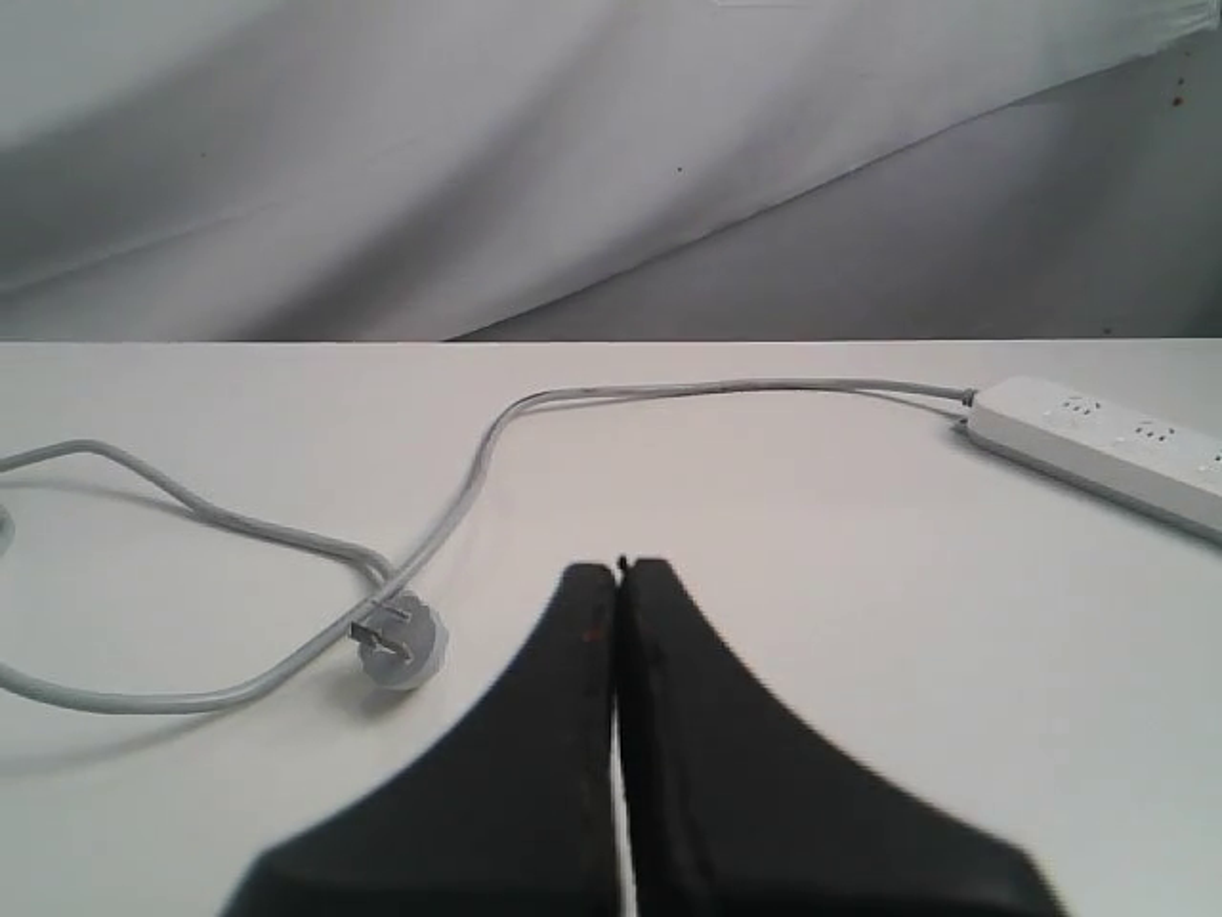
**Question:** Pretend the robot grabs the power strip at (1156,467) and brings it to the plug at (401,639). Does the gripper carry it left or right in the frame?
**Answer:** Left

**Question:** To land on the plug at (401,639), should the power strip at (1156,467) move up or down on screen?
**Answer:** Down

**Question:** Is the plug at (401,639) narrow enough for the robot's fingers, which open to 0.08 m?
**Answer:** Yes

